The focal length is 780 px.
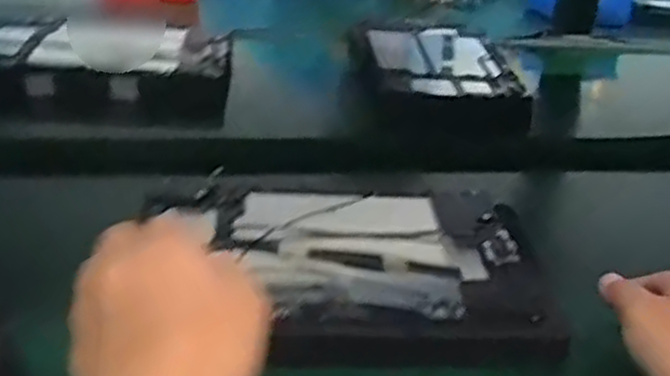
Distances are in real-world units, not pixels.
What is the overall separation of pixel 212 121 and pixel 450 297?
38.4 centimetres

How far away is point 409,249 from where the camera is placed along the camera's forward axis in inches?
19.36

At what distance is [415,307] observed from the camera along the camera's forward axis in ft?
1.420

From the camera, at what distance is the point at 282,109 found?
1268mm

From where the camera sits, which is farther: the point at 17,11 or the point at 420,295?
the point at 17,11

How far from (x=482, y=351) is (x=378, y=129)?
354mm

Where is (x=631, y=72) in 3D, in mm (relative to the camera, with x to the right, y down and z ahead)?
(432, -168, 1109)

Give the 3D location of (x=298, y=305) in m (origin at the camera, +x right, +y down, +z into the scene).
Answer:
(-0.020, 0.065, 0.431)

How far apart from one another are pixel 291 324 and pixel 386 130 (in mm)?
357

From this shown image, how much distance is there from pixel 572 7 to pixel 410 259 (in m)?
0.649

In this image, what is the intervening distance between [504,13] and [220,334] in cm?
92.3

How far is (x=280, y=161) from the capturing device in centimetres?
72.6

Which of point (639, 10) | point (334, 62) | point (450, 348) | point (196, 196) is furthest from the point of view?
point (334, 62)

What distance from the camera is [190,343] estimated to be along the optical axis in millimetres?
270

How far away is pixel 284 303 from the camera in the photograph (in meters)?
0.431

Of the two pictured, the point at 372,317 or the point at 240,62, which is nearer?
the point at 372,317

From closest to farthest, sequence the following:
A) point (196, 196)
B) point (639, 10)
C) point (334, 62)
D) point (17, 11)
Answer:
point (196, 196) → point (17, 11) → point (639, 10) → point (334, 62)

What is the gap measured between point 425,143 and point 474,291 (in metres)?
0.308

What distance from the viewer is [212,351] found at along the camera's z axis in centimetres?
27.0

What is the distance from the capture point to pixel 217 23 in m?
1.221

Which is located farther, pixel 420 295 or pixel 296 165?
pixel 296 165

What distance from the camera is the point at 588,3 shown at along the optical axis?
98.8cm

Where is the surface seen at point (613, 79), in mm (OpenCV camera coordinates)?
(410, -160, 1124)
